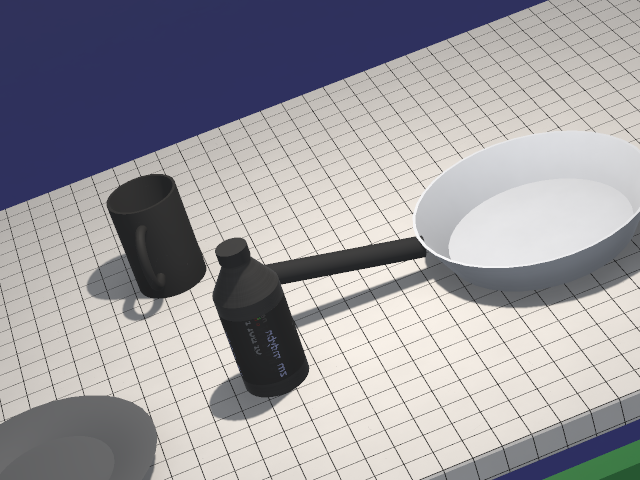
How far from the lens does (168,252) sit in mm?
1848

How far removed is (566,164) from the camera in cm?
184.7

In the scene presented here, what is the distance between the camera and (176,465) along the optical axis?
1631mm

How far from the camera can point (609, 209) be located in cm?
177.9

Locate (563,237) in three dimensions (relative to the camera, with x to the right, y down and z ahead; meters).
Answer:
(0.238, -0.002, 1.760)

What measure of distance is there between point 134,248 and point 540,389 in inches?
19.10

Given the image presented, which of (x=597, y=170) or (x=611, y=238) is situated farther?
(x=597, y=170)

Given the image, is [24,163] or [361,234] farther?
[24,163]

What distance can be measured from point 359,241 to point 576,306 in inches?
11.24

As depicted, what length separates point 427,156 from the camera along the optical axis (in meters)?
1.972

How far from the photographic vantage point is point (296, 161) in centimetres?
204.4

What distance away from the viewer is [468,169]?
1.854m

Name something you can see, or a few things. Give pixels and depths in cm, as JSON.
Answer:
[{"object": "bottle", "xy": [257, 322], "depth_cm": 163.4}, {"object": "pan", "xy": [513, 215], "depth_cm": 181.8}]

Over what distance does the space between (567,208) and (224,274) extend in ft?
1.249

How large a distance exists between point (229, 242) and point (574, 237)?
1.154 ft

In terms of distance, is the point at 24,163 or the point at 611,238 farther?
the point at 24,163

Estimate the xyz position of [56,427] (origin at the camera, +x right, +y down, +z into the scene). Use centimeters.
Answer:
(-25.2, 17.9, 171.7)

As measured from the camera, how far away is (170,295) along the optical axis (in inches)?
73.75
